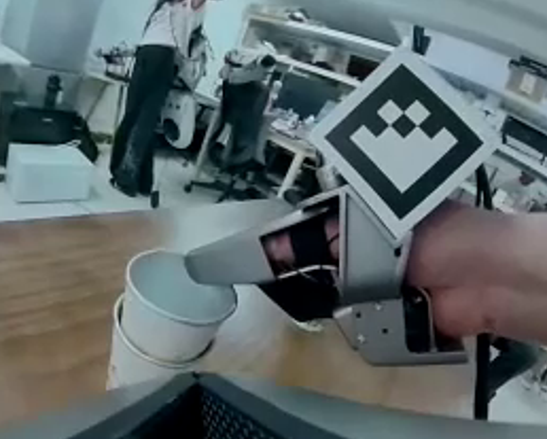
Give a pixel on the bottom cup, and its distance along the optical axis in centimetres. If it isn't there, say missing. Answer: (x=136, y=361), 18.5 centimetres
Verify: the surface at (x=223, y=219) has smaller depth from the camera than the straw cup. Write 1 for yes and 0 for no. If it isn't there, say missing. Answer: missing
